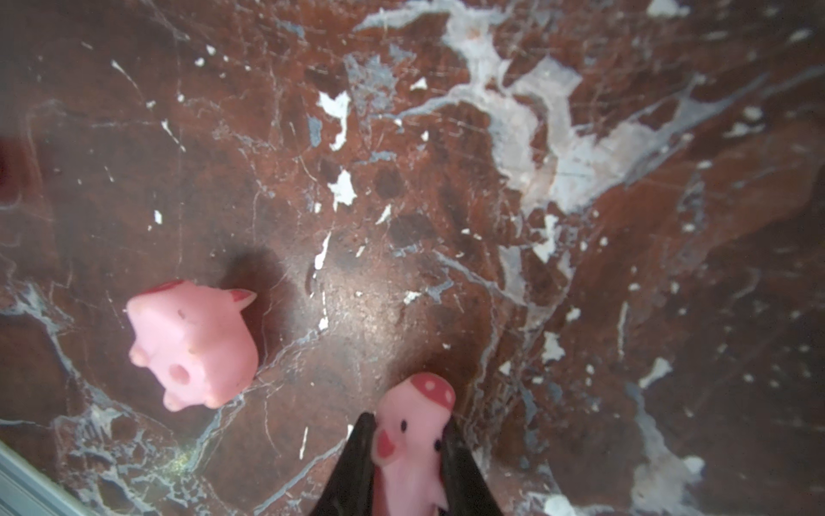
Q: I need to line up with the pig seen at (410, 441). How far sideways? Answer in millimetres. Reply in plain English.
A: Approximately 3 mm to the right.
